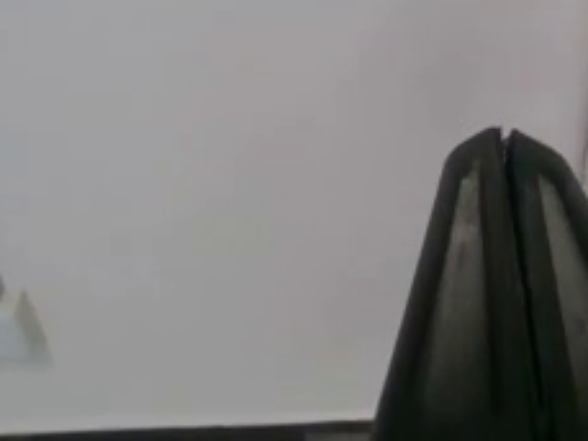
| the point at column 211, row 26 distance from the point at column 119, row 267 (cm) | 30.5 |
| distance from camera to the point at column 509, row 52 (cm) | 68.5 |
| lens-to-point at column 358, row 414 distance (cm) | 102.7 |
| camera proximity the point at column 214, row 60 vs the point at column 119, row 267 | point at column 214, row 60 |
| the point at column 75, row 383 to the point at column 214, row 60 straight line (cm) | 48.7 |
